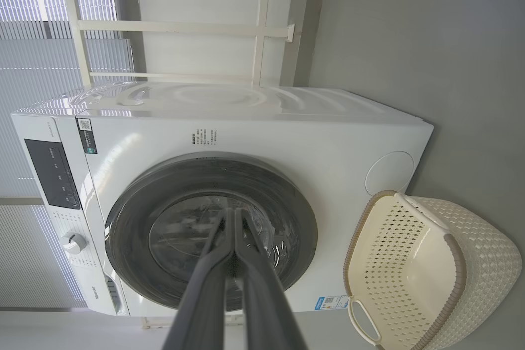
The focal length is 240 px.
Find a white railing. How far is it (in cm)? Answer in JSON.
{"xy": [257, 30], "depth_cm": 94.3}
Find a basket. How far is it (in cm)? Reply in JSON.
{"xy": [433, 263], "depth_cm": 46.0}
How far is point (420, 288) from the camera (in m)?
0.488
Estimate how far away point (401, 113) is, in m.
0.494
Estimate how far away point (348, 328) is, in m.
0.776
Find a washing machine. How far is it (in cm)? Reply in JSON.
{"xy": [153, 154], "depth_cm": 43.5}
